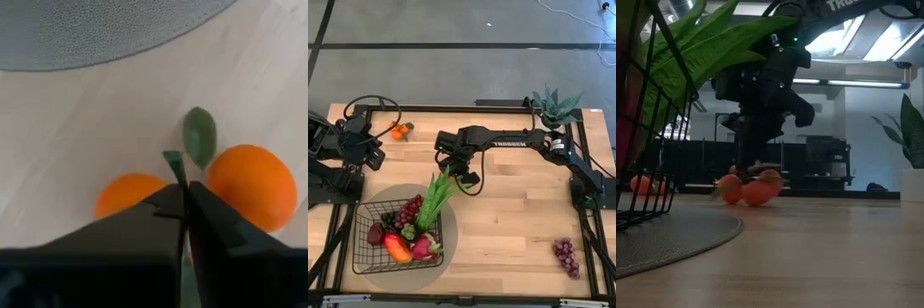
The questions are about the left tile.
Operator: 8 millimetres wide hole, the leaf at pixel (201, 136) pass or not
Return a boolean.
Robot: false
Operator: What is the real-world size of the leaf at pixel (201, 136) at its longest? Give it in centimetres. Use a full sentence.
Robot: In real life, the leaf at pixel (201, 136) is about 3 centimetres long.
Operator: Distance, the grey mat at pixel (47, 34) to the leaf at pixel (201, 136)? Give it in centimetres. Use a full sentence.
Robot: Measured point to point, the grey mat at pixel (47, 34) and the leaf at pixel (201, 136) are 10 centimetres apart.
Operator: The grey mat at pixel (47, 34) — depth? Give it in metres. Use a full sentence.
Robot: The grey mat at pixel (47, 34) sits 0.16 metres from the camera.
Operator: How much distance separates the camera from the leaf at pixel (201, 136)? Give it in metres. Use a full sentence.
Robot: Measured from the camera, the leaf at pixel (201, 136) is 0.14 metres away.
